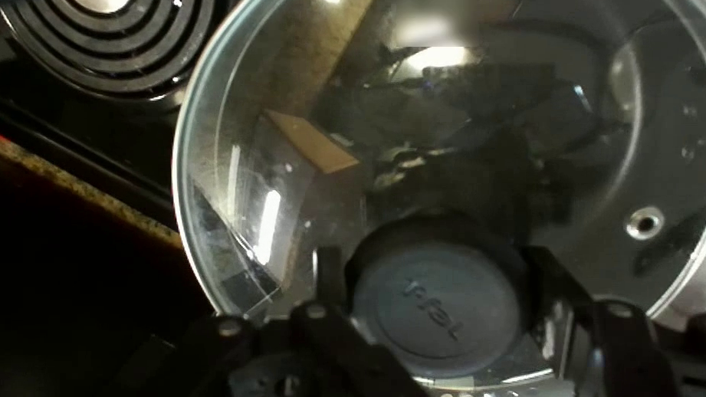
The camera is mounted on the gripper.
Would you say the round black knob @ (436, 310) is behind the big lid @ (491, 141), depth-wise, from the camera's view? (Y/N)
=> N.
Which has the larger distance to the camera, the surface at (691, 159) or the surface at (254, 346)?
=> The surface at (691, 159).
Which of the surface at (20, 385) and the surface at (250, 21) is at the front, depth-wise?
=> The surface at (250, 21).
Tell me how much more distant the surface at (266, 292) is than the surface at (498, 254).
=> 0.054 m.
